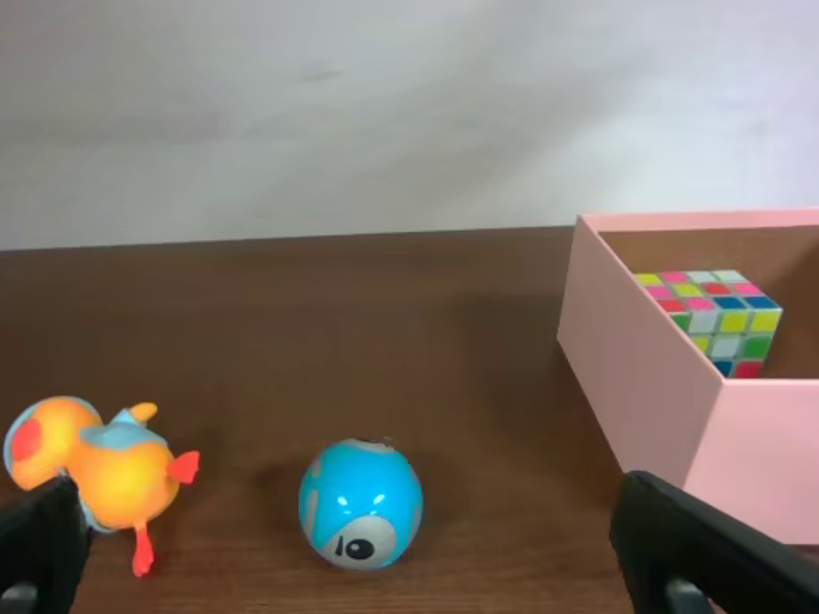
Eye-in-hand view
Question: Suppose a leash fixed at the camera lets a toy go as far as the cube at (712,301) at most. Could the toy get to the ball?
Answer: yes

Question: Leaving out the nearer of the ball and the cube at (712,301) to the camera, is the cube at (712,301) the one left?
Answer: yes

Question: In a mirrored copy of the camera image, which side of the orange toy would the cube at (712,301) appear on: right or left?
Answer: left

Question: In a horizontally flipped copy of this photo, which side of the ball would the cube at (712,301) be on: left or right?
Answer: left

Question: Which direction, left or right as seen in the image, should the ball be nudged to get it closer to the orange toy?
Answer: left

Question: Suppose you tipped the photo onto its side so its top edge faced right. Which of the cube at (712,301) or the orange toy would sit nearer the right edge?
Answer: the cube

